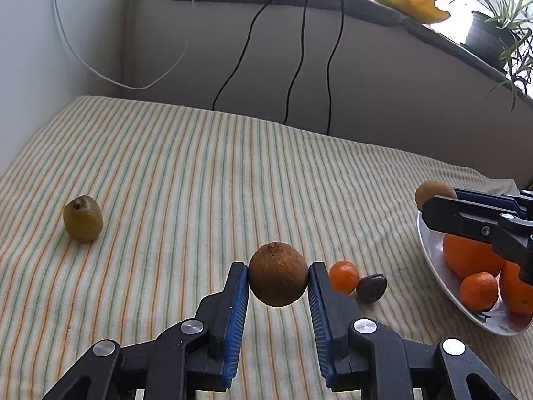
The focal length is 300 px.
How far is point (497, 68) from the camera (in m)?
0.51
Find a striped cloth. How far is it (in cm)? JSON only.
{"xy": [188, 173], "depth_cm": 26.6}
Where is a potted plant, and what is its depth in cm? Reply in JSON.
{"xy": [499, 30], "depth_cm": 42.2}
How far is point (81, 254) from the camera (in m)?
0.18
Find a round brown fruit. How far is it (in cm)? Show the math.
Pixel: (277, 264)
Edges: (276, 307), (279, 241)
Size in pixels = √((279 − 276)² + (307 − 241)²) = 66 px
True size ≈ 2.7 cm
Depth = focal length × true size ÷ size in pixels = 300 × 2.7 ÷ 66 = 12.3 cm
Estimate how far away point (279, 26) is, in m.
0.42
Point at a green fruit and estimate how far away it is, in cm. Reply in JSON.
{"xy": [82, 217], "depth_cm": 17.5}
